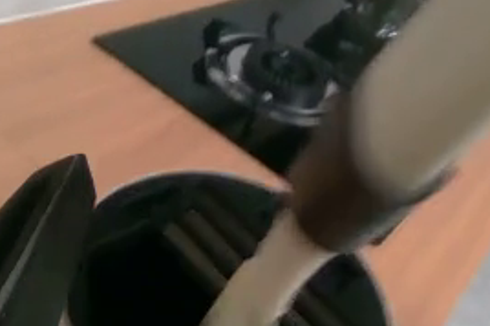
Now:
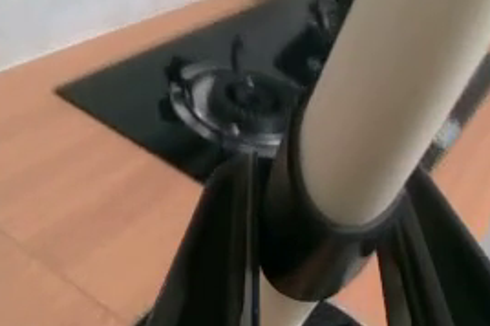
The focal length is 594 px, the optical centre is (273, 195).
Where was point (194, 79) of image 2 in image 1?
[231, 44]
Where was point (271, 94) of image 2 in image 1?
[305, 67]
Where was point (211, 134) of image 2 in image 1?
[243, 98]
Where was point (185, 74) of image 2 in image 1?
[223, 38]
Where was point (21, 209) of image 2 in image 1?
[53, 143]
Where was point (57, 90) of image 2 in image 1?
[95, 39]
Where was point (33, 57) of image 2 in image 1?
[73, 7]
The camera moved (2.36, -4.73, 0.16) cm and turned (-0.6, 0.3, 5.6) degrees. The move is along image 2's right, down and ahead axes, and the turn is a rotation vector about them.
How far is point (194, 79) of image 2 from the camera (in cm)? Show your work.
Same point in image 1: (231, 44)
Lens distortion: small
With the camera's turn undone = (231, 44) rotated by (0.6, -0.3, -5.6) degrees = (213, 42)
Shift in y = 42 - 79 = -37 px
Pixels from centre = 42 - 195 = -153 px
Depth = (focal length * move down - pixels from centre * move ahead) / shift = (594 * (-4.73) - (-153) * 0.16) / (-37) = (-2809.62 - (-24.48)) / (-37) = -2785.14 / (-37) = 75.3 cm
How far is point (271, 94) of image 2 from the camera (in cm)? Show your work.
Same point in image 1: (305, 67)
Lens distortion: small
With the camera's turn undone = (305, 67) rotated by (0.6, -0.3, -5.6) degrees = (289, 58)
Shift in y = 58 - 94 = -36 px
Pixels from centre = 58 - 195 = -137 px
Depth = (focal length * move down - pixels from centre * move ahead) / shift = (594 * (-4.73) - (-137) * 0.16) / (-36) = (-2809.62 - (-21.92)) / (-36) = -2787.7 / (-36) = 77.4 cm
